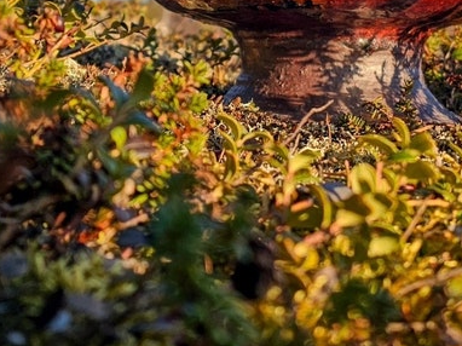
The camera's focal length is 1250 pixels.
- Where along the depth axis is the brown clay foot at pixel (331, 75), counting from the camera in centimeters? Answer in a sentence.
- It's roughly 37.1 centimetres from the lens.
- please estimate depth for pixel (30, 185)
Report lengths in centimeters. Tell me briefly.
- 24.2 centimetres or so.
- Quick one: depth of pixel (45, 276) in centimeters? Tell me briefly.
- 21.7 centimetres or so.
